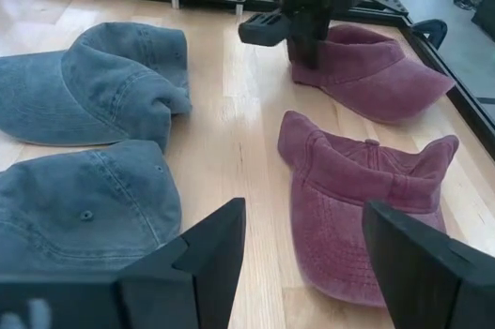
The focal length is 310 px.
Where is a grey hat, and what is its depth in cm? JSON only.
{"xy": [98, 93], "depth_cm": 28.6}
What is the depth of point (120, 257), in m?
0.238
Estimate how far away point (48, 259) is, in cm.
21.4
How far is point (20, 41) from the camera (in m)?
0.397
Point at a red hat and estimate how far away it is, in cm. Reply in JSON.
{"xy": [350, 171], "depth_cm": 26.1}
